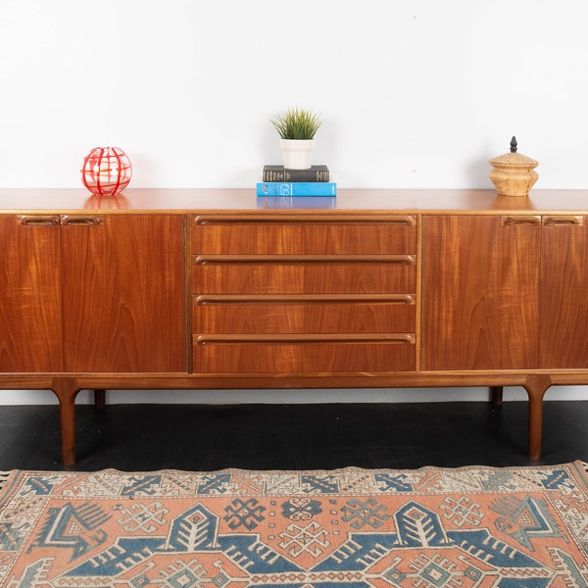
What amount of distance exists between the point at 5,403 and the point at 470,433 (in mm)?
1810

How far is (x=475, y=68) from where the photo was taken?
10.7 feet

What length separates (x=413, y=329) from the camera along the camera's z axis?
2854 mm

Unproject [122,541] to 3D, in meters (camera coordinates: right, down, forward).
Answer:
(-0.47, 0.68, 2.40)

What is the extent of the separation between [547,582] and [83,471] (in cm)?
148

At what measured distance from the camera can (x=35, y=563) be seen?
7.52 ft

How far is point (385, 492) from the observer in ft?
8.75

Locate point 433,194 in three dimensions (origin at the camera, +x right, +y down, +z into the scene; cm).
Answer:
(51, -36, 317)

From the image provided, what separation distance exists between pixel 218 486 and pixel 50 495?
51cm

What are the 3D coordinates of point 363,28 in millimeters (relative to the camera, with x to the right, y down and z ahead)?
(257, -986, 3232)

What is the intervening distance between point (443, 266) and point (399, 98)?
31.9 inches

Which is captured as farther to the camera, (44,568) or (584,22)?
(584,22)

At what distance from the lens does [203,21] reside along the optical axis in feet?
10.5

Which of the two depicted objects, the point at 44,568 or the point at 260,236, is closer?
the point at 44,568

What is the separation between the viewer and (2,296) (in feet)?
9.16

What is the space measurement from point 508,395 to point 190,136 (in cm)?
162

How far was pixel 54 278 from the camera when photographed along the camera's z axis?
9.14 feet

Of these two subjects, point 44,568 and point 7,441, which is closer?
point 44,568

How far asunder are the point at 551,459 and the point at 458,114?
1.32 metres

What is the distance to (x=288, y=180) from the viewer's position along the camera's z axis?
308 centimetres

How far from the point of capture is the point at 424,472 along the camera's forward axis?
279 cm
